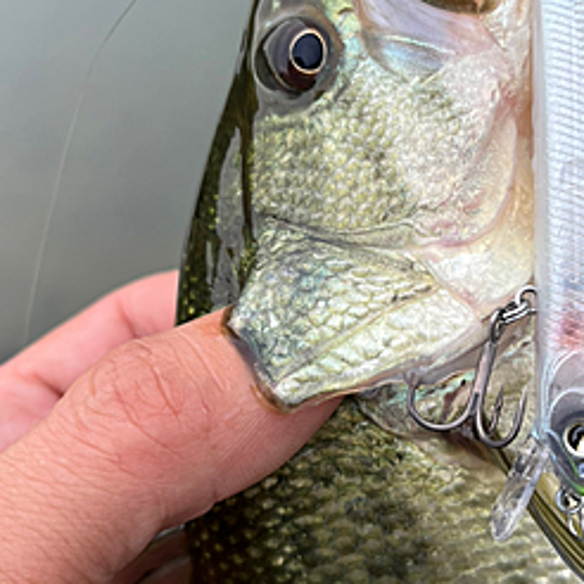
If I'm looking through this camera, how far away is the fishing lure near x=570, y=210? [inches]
5.7 inches
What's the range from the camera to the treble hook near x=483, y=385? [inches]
6.2 inches
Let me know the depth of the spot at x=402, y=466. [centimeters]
17.3 centimeters
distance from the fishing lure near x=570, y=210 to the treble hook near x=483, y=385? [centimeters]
3.4 centimeters
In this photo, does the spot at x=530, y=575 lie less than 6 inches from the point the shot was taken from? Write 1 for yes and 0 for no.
0
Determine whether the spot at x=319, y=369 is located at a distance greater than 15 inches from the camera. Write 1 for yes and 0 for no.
0
